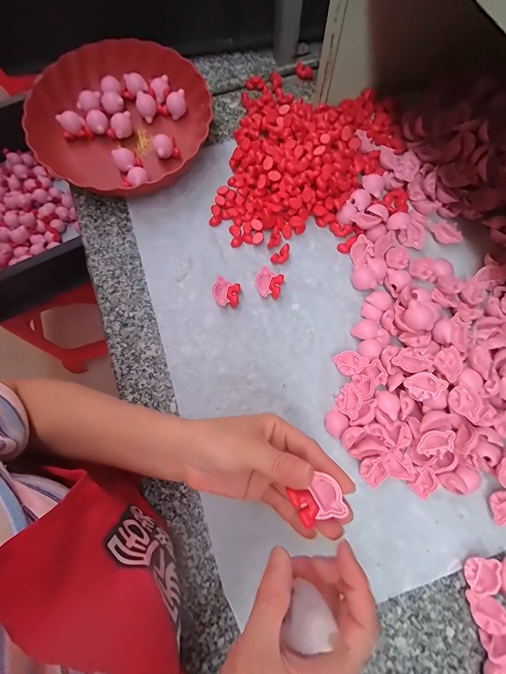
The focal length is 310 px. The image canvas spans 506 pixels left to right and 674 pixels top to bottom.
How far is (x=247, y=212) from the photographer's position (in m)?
0.421

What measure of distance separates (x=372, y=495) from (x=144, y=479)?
0.815ft

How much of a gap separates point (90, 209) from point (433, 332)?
0.473 meters

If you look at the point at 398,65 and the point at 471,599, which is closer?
the point at 471,599

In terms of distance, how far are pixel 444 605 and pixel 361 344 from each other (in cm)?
27.2

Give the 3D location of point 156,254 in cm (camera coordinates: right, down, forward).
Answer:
(-12.9, -11.0, 41.6)

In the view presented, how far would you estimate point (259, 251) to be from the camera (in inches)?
16.38

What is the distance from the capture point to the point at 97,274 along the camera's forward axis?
409 mm

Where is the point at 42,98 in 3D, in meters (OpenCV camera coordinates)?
(-0.306, -0.347, 0.452)

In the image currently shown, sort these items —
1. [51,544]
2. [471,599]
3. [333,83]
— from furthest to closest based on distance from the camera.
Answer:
[333,83], [471,599], [51,544]

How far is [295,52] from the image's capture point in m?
0.494

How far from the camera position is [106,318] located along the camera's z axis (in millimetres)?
390

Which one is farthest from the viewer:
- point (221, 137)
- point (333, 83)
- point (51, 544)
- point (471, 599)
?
point (221, 137)

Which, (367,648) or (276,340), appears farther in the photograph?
(276,340)

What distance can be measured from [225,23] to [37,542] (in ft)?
2.156

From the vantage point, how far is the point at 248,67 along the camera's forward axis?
0.500m

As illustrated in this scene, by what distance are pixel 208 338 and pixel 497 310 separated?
332 mm

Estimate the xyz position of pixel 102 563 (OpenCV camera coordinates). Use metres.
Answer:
(-0.096, 0.144, 0.197)

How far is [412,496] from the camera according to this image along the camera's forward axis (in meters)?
0.333

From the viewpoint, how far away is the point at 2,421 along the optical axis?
255 millimetres

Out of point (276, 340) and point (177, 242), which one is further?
point (177, 242)

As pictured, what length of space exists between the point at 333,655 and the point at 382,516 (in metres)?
0.179

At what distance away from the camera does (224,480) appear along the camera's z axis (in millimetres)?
239
